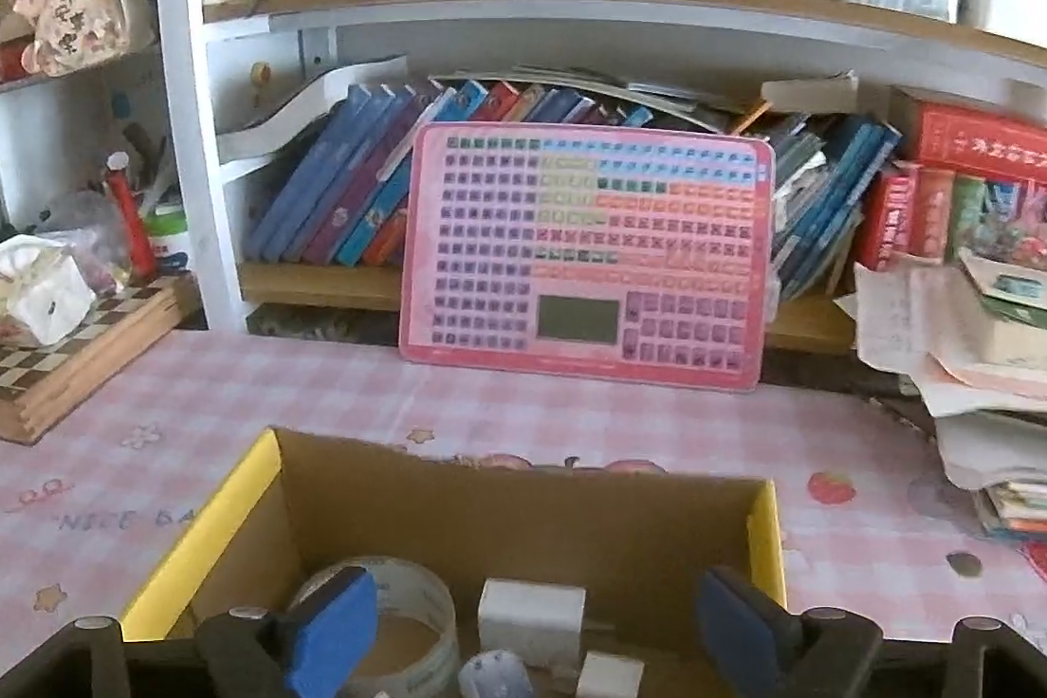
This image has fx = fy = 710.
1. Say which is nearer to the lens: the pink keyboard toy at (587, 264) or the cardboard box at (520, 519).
cardboard box
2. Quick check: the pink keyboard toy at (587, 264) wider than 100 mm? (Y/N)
Y.
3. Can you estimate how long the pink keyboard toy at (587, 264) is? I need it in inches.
12.5
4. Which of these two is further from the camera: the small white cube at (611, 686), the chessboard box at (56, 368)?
chessboard box
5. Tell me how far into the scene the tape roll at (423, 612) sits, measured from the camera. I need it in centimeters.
36.6
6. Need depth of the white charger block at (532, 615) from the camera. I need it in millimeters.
327
